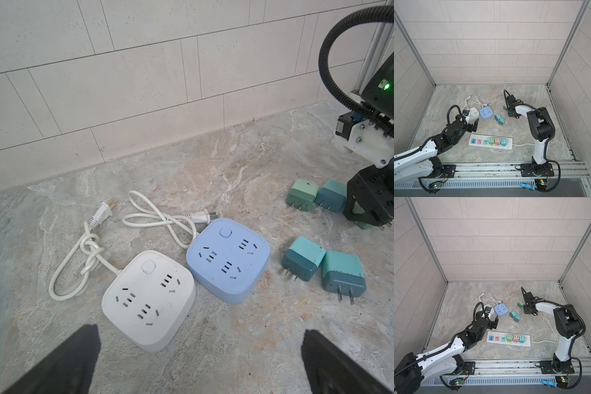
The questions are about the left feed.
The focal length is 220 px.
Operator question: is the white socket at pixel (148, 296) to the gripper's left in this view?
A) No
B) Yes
B
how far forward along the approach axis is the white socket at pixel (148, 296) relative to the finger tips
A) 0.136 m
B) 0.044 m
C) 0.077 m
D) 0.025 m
A
